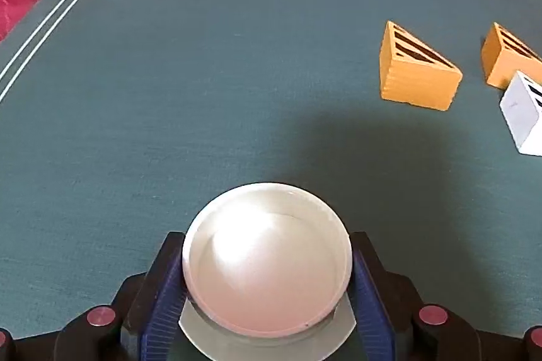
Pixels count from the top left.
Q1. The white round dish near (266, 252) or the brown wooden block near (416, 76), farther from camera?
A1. the brown wooden block

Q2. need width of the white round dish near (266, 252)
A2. 0.046 metres

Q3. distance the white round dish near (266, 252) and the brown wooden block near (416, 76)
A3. 0.138 metres

